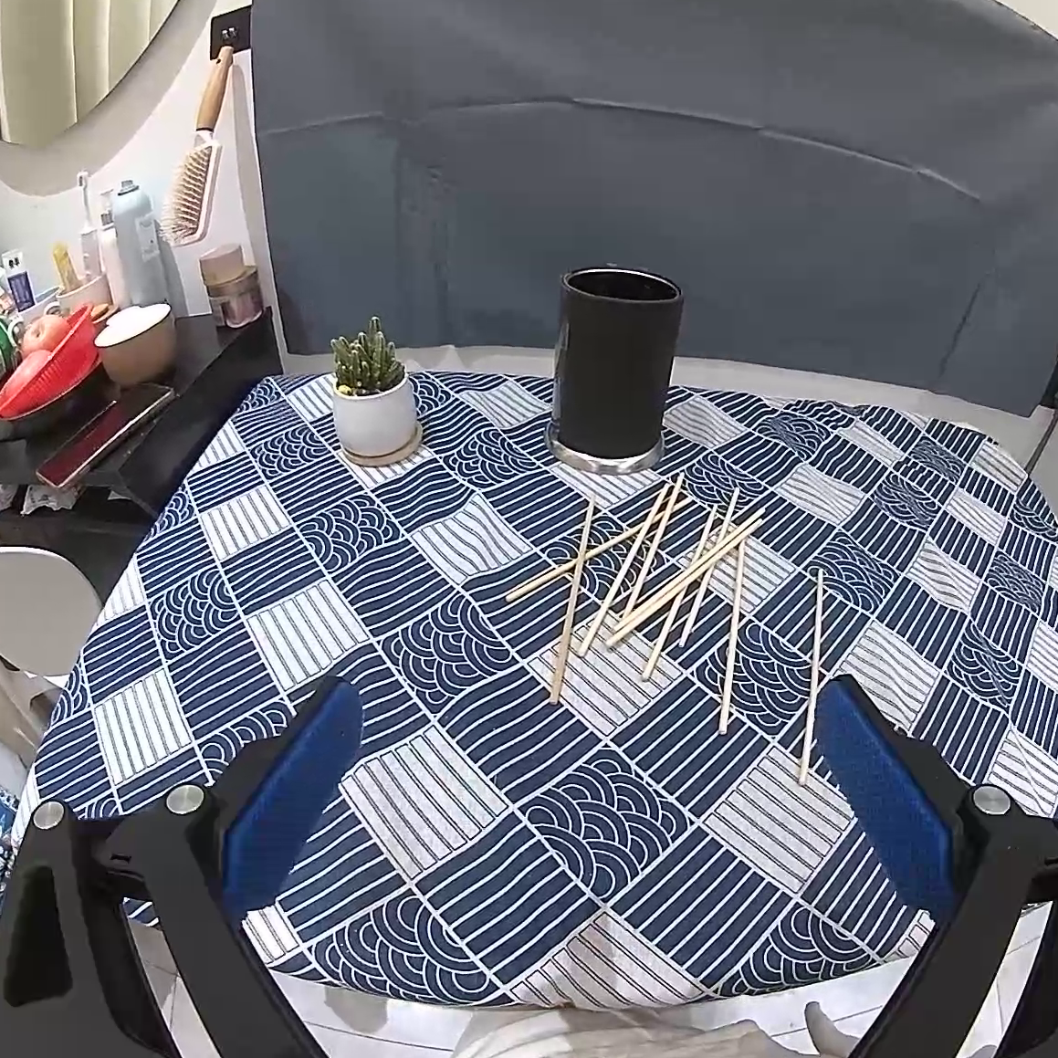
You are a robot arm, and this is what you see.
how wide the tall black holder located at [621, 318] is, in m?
0.100

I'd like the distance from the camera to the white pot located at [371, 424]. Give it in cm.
46.6

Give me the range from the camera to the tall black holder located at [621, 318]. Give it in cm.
42.2

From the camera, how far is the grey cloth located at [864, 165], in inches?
20.0

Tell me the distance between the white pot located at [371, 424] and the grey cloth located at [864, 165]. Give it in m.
0.621

